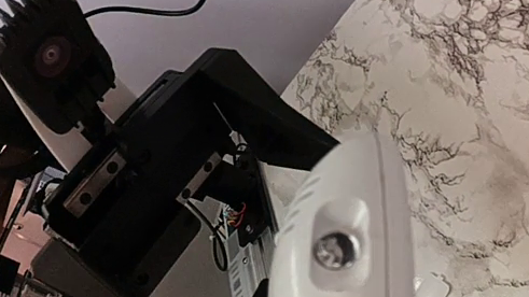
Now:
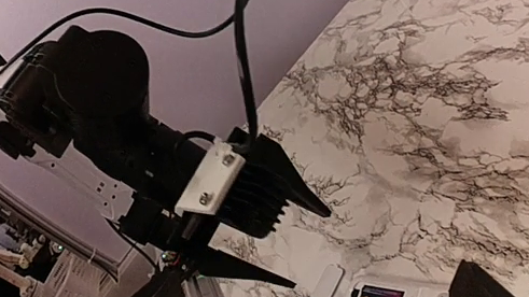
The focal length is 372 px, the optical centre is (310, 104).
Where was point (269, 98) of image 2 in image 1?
[351, 11]
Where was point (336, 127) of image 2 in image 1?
[443, 62]
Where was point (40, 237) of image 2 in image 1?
hidden
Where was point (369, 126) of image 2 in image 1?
[491, 67]
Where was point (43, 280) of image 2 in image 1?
hidden
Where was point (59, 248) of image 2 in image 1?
hidden
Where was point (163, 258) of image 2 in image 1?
[226, 211]
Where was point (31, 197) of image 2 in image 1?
hidden
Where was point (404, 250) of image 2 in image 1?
out of view
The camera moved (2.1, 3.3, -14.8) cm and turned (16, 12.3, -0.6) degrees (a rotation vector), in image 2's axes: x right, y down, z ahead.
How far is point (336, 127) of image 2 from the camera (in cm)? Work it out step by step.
Match in image 1: (443, 62)
Lens distortion: too large to triangulate
Estimated depth ≈ 55.6 cm
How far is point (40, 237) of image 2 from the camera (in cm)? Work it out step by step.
Match in image 1: hidden, so can't triangulate
Estimated depth ≈ 102.3 cm
